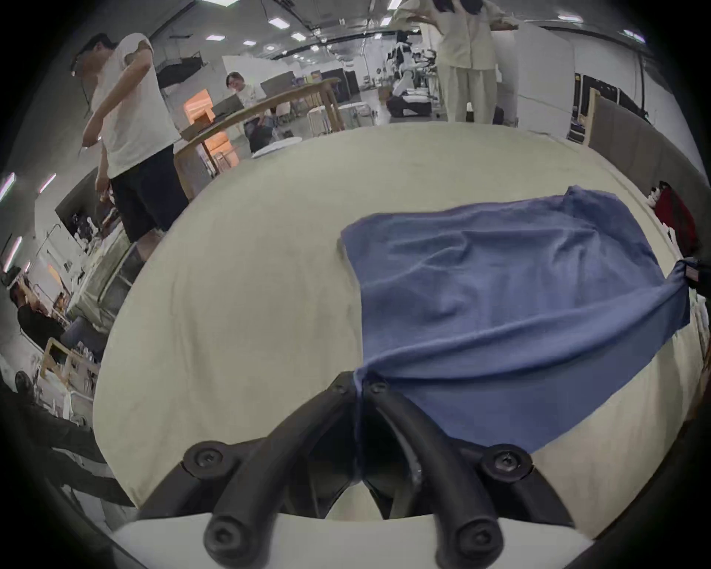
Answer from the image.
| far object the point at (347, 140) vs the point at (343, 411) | The point at (347, 140) |
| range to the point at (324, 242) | 289 mm |
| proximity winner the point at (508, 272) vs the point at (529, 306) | The point at (529, 306) |
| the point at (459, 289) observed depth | 195 mm |
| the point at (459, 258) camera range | 216 mm |
